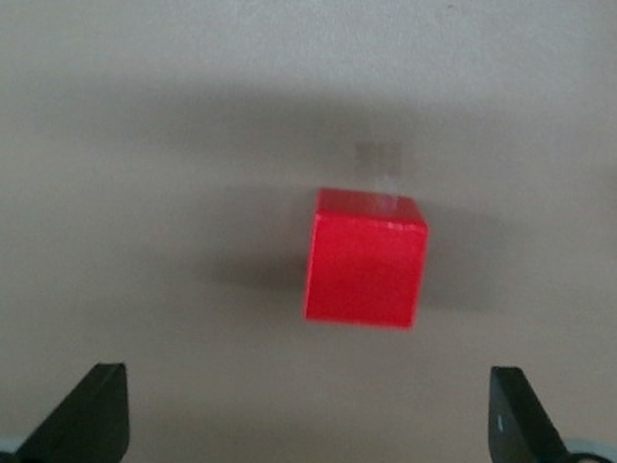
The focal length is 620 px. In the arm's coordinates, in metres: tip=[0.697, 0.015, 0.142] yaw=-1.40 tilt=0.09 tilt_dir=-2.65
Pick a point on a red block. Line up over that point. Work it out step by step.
Red block: at (370, 237)
Where the gripper would land: (317, 260)
Error right in the image ≈ 0.022 m
Error up in the image ≈ 0.009 m
Image right, in the arm's axes = (cos(yaw), sin(yaw)) = (cos(-1.40), sin(-1.40)) = (0.170, -0.985)
Image up, in the arm's axes = (-sin(yaw), cos(yaw)) = (0.985, 0.170)
Move = error right * image right + error up * image up = 0.022 * (0.170, -0.985) + 0.009 * (0.985, 0.170) = (0.013, -0.020) m
New position = tip + move = (0.697, 0.015) + (0.013, -0.020) = (0.710, -0.005) m
Length of the move = sqrt(0.013^2 + (-0.020)^2) = 0.024 m
Already lined up (within 0.02 m)? 0.024 >= 0.02, so no
